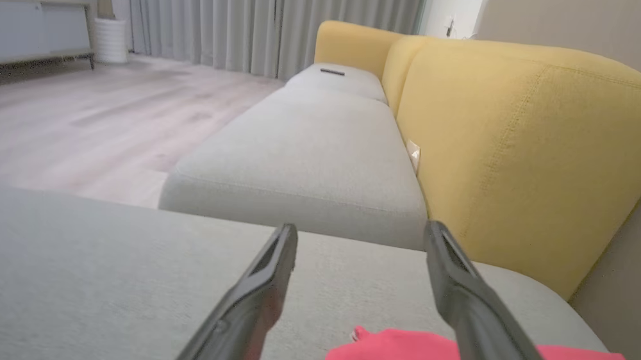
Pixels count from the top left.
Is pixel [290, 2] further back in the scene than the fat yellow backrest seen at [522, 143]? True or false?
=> true
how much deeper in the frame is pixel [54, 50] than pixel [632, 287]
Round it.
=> Pixel [54, 50] sits 195 cm further back.
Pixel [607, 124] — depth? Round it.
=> The depth is 43 cm.
